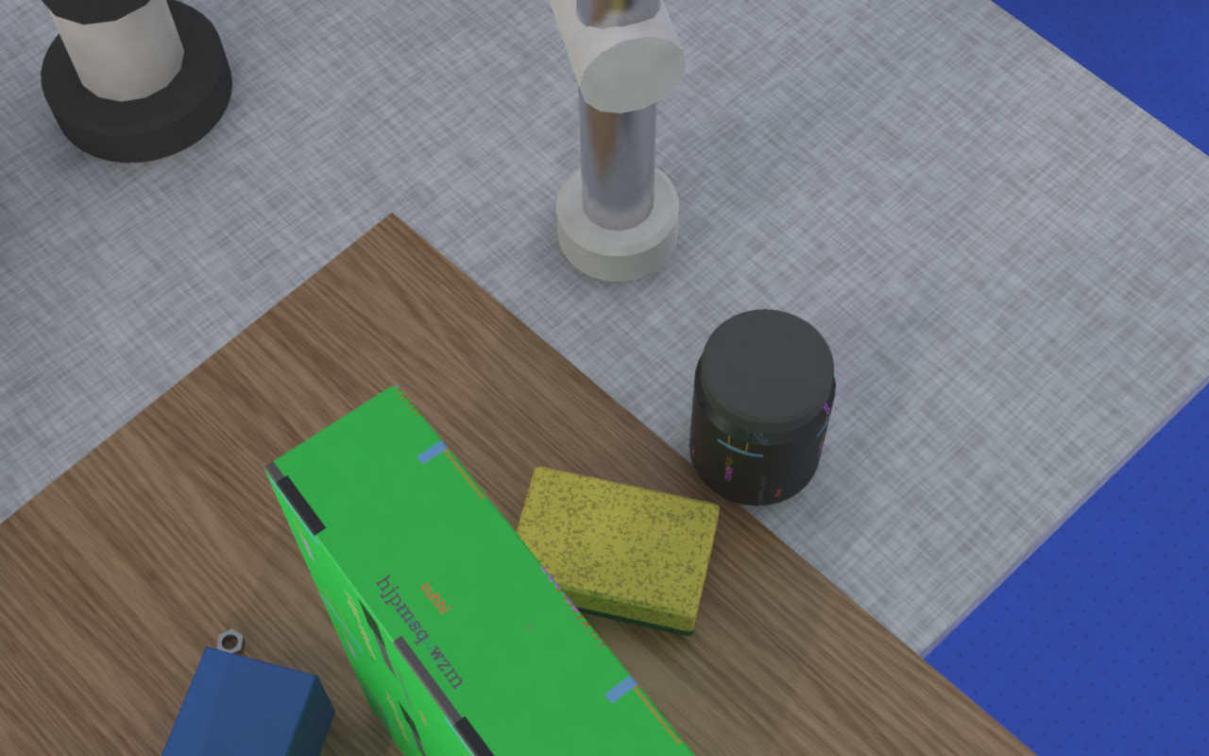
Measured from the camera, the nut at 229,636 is 0.829 m away.
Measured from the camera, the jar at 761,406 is 0.787 m away.
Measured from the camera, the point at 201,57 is 0.987 m away.
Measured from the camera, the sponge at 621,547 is 0.824 m away.
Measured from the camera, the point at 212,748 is 0.745 m away.
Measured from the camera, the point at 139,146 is 0.973 m away.
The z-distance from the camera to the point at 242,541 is 0.860 m.
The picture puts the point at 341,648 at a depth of 0.829 m.
